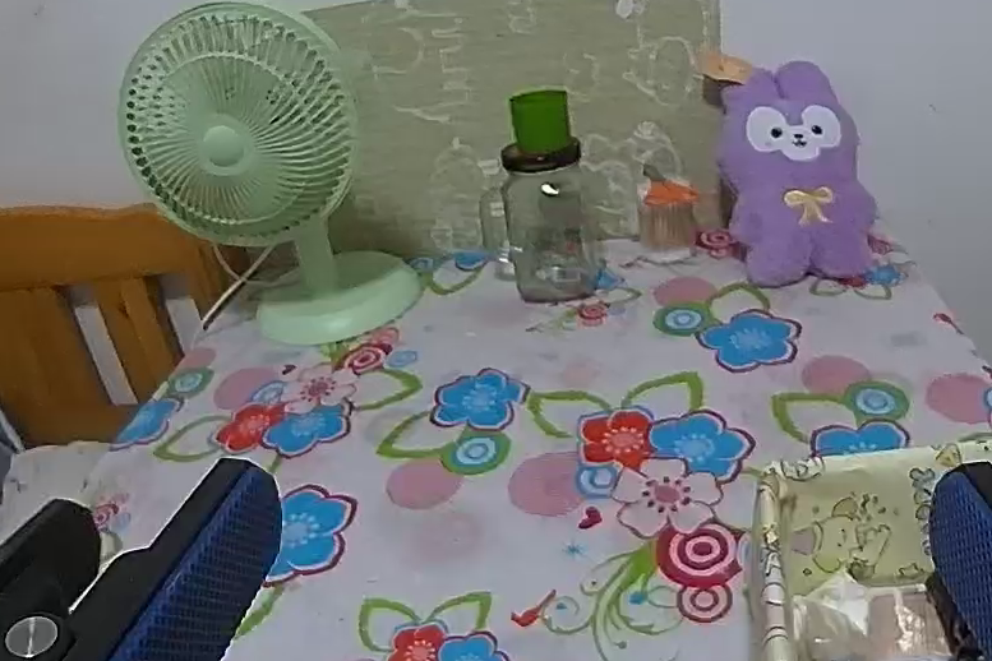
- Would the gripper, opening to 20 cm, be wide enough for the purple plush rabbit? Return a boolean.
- True
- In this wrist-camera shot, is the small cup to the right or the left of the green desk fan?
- Right.
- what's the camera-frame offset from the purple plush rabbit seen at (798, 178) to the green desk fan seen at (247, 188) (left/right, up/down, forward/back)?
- 46.1 cm left, 1.4 cm down and 10.3 cm back.
